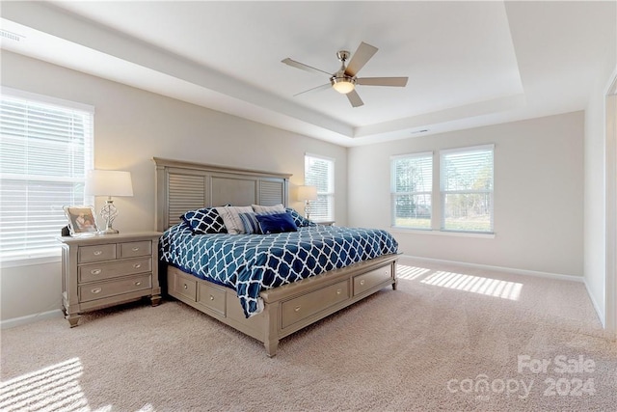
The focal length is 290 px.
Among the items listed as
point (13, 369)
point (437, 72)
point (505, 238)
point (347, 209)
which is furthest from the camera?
point (347, 209)

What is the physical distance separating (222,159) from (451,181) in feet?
13.4

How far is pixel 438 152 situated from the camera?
17.7 ft

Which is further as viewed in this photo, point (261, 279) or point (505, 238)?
point (505, 238)

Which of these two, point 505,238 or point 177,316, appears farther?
point 505,238

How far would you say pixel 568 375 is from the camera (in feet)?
6.21

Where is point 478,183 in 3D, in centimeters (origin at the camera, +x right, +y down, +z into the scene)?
(297, -39, 500)

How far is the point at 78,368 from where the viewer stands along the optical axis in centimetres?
198

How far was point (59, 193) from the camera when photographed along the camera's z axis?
9.66 ft

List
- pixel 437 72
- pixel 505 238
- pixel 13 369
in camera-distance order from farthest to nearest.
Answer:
1. pixel 505 238
2. pixel 437 72
3. pixel 13 369

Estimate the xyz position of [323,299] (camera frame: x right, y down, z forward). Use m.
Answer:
(0.14, 0.87, 2.65)

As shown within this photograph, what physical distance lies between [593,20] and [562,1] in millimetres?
448

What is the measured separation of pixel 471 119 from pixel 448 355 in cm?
381

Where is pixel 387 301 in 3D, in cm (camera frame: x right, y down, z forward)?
(91, 110, 330)

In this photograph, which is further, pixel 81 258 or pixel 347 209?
pixel 347 209

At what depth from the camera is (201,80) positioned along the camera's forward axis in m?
3.38

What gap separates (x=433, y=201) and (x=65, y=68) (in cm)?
566

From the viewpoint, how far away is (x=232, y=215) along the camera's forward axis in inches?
141

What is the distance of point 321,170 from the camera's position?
20.1 feet

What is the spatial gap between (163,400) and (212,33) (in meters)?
2.94

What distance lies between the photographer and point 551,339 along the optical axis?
240cm

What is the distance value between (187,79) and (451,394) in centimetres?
372

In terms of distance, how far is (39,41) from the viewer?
2469 millimetres
